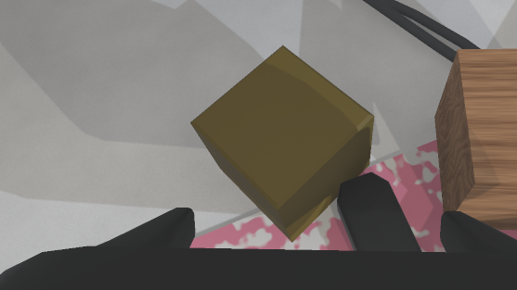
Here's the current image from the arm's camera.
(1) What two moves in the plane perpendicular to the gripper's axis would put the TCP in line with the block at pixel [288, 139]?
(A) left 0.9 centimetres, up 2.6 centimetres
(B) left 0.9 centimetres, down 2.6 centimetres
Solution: A
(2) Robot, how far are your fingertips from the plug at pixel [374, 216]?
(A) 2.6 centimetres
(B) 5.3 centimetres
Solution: A
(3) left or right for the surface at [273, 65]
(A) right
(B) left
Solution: B
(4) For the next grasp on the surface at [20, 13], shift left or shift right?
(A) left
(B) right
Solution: A
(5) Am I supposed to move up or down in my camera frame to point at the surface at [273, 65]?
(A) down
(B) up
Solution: B
